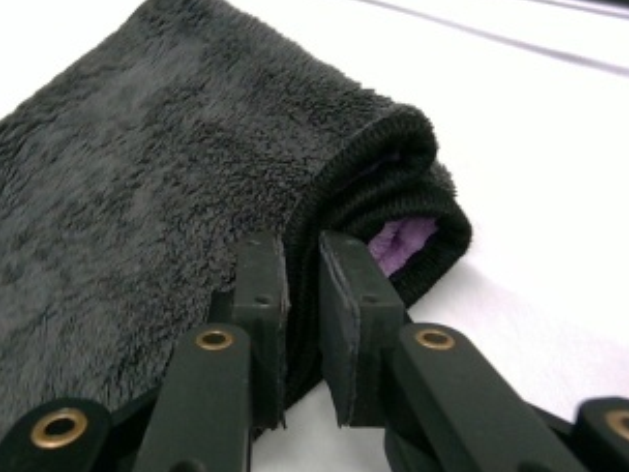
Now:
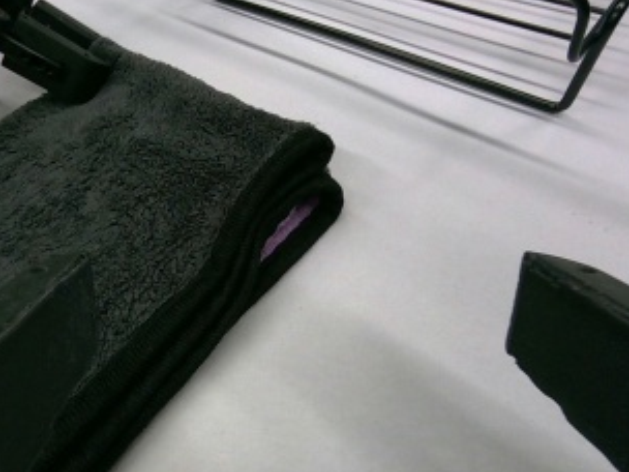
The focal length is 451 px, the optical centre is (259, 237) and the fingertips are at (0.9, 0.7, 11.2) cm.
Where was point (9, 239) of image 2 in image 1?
[45, 240]
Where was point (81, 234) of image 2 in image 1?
[122, 248]
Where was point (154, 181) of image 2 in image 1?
[216, 185]
